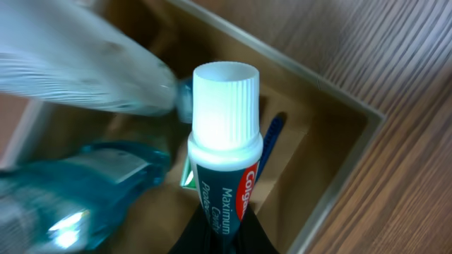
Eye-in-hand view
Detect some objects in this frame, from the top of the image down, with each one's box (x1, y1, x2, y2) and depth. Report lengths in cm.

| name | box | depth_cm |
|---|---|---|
| open box | [33, 0, 383, 253] | 19.9 |
| dark blue toothbrush | [256, 116, 284, 182] | 23.4 |
| teal plastic bottle | [0, 141, 170, 253] | 11.3 |

